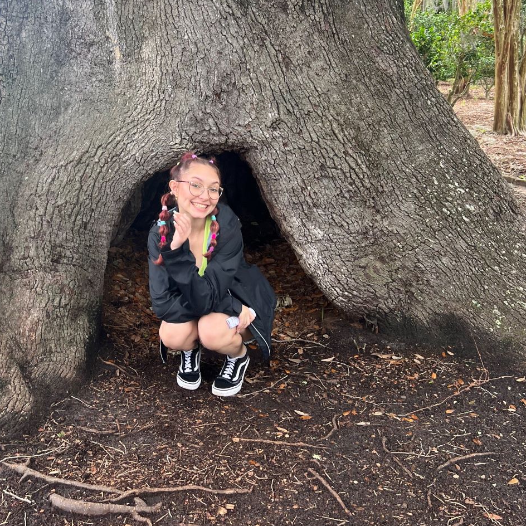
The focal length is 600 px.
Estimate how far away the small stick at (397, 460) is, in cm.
261.3
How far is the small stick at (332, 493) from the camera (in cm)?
247.3
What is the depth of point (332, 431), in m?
2.85
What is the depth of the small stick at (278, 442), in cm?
276.4
